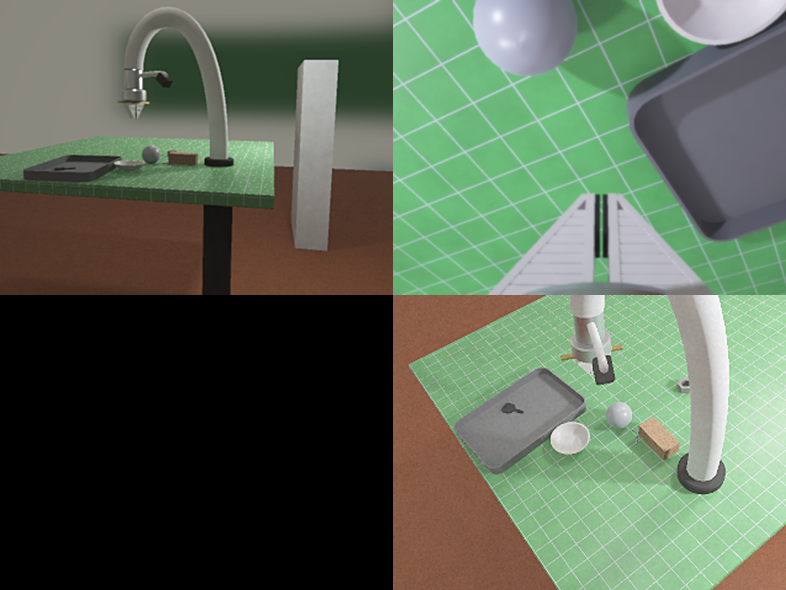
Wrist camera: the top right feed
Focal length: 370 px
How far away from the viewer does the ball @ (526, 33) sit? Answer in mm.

Somewhere near 184 millimetres.

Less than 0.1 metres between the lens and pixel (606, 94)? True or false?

False.

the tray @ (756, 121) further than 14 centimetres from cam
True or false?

True.

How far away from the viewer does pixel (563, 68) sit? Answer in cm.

It's 25.7 centimetres away.

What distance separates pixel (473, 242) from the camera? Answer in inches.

14.7 inches, roughly.

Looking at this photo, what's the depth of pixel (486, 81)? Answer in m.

About 0.263 metres.

